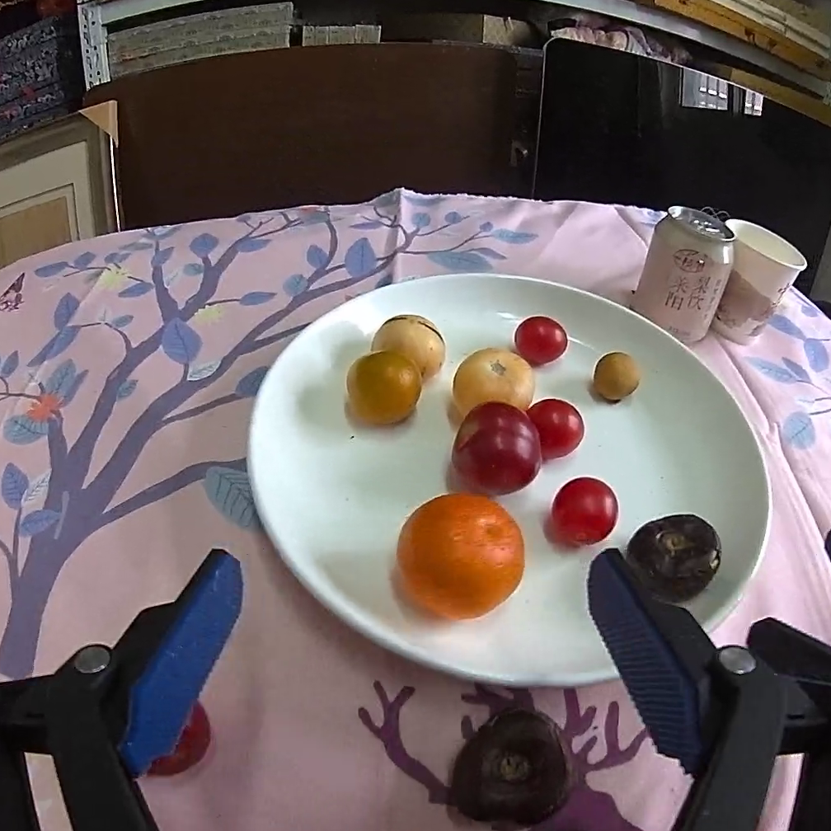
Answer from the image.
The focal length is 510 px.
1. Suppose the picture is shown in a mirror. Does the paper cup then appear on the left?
Yes
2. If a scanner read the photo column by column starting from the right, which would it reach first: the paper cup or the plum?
The paper cup
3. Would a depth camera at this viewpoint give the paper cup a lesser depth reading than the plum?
No
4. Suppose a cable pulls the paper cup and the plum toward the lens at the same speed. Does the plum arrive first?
Yes
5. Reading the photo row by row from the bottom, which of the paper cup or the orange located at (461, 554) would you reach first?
The orange
